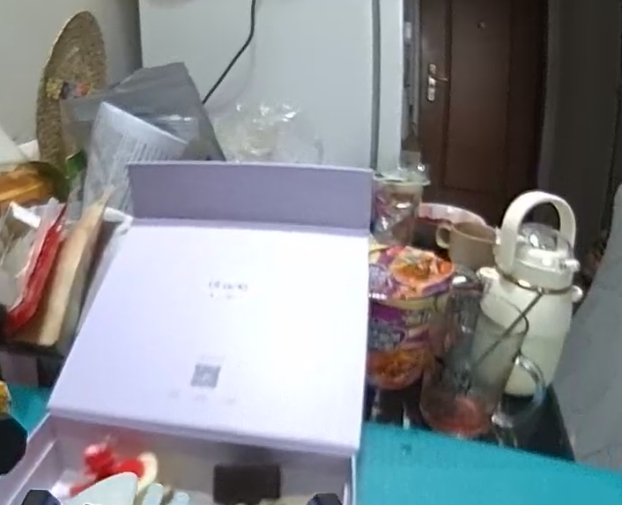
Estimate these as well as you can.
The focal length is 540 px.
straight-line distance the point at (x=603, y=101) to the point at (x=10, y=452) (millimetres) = 3317
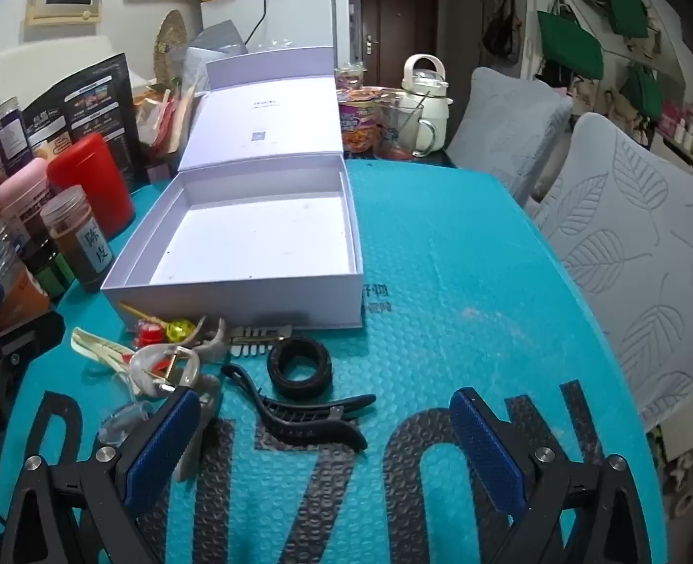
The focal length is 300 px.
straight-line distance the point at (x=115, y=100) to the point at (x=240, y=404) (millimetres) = 488
